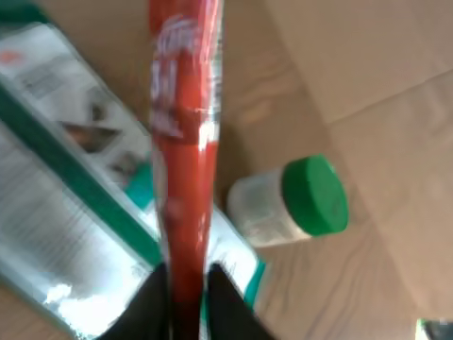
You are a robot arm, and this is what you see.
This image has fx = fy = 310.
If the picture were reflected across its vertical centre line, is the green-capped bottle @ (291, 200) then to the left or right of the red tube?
left

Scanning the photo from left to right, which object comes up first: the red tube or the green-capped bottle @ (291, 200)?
the red tube

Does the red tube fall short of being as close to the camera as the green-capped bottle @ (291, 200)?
no

